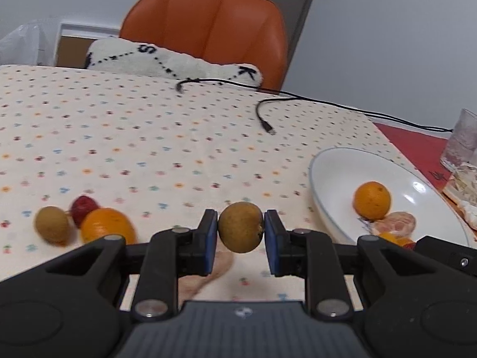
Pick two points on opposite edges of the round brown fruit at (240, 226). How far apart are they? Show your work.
True size ≈ 2.5 cm
Edge pixels: (240, 202), (240, 253)
Size in pixels = 253 - 202 = 51 px
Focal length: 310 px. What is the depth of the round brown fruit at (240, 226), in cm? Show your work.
Depth = focal length * true size / size in pixels = 310 * 2.5 / 51 = 15.2 cm
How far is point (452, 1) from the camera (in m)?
0.840
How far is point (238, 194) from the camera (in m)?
0.299
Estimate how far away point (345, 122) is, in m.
0.561
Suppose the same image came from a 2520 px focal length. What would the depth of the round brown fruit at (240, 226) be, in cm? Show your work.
Depth = focal length * true size / size in pixels = 2520 * 2.5 / 51 = 123.5 cm
